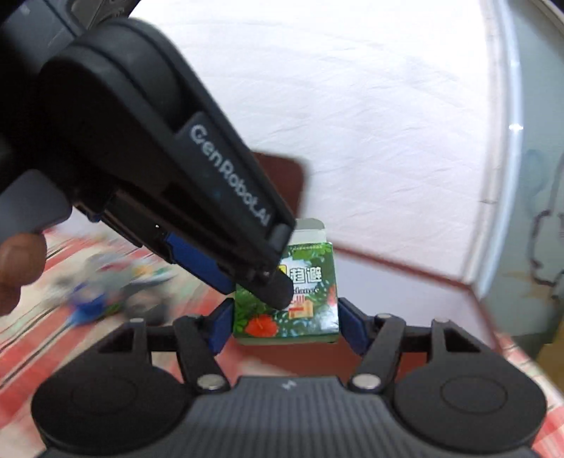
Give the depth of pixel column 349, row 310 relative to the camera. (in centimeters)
around 11.9 centimetres
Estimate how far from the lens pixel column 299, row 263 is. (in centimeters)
around 13.5 centimetres
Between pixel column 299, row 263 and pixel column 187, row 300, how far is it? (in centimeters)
around 29.0 centimetres
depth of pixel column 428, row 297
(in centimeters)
around 33.9 centimetres
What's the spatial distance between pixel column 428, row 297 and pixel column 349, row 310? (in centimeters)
around 28.4 centimetres
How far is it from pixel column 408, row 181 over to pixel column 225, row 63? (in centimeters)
around 48.2 centimetres
